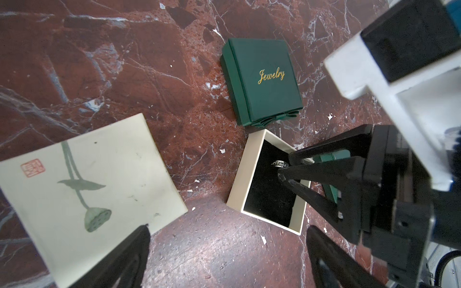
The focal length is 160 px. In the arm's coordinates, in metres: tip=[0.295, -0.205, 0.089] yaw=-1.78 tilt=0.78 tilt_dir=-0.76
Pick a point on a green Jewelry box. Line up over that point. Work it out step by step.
Green Jewelry box: at (255, 60)
Spot straight below the gripper: (193, 209)
Error right in the picture ≈ 0.053 m
Error up in the picture ≈ 0.147 m
Picture right, in the arm's axes = (cos(yaw), sin(yaw)) = (cos(-1.78), sin(-1.78)) = (-0.208, -0.978)
Picture up, in the arm's axes = (-sin(yaw), cos(yaw)) = (0.978, -0.208)
Move = error right * picture right + error up * picture up = 0.053 * (-0.208, -0.978) + 0.147 * (0.978, -0.208) = (0.133, -0.082) m
New position = tip + move = (0.295, -0.205) + (0.133, -0.082) = (0.428, -0.287) m
Length of the move = sqrt(0.133^2 + (-0.082)^2) = 0.156 m
Already lined up (within 0.02 m)? 0.156 >= 0.02, so no
